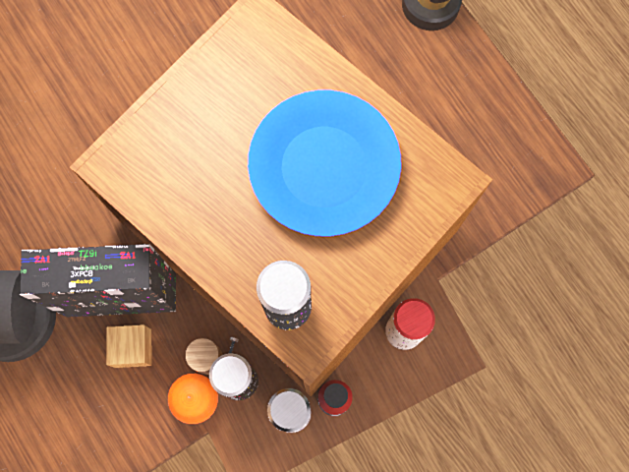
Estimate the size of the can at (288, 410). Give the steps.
Actual size ~ 5.2 cm
Edge pixels: (288, 388), (288, 432)
Size in pixels = 432 - 388 = 44 px
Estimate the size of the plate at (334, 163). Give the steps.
Actual size ~ 17.4 cm
Edge pixels: (248, 163), (400, 163)
Size in pixels = 400 - 248 = 152 px
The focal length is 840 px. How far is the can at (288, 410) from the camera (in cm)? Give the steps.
Depth = focal length * actual size / size in pixels = 840 * 5.2 / 44 = 99.3 cm
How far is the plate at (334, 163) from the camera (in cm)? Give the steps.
Depth = focal length * actual size / size in pixels = 840 * 17.4 / 152 = 96.2 cm
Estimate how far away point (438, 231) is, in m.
0.969
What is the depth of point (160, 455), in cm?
116.0
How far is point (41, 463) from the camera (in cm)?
115.8
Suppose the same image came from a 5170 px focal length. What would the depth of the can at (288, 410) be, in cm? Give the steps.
Depth = focal length * actual size / size in pixels = 5170 * 5.2 / 44 = 611.0 cm
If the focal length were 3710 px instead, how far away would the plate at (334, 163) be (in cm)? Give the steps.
Depth = focal length * actual size / size in pixels = 3710 * 17.4 / 152 = 424.7 cm
